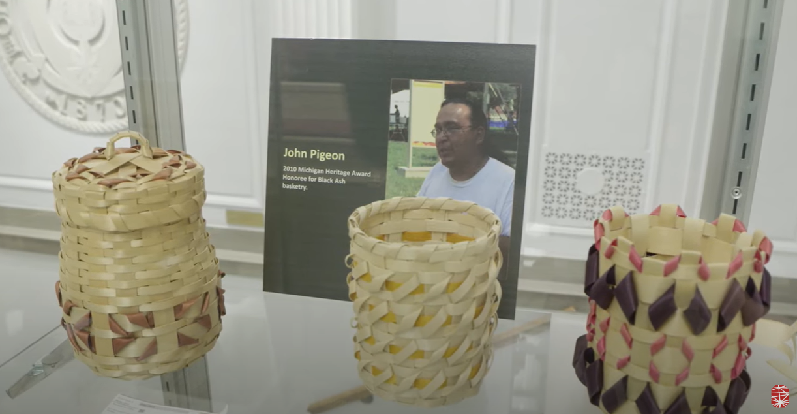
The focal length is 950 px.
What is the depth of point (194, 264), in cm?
91.9
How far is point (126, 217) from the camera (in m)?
0.861
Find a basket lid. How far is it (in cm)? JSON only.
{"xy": [126, 168], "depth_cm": 89.6}
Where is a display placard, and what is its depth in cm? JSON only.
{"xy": [388, 144], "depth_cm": 100.6}
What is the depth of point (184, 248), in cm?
91.0
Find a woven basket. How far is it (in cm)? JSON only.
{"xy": [136, 261], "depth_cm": 88.2}
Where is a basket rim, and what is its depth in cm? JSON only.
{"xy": [726, 222], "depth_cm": 85.3}
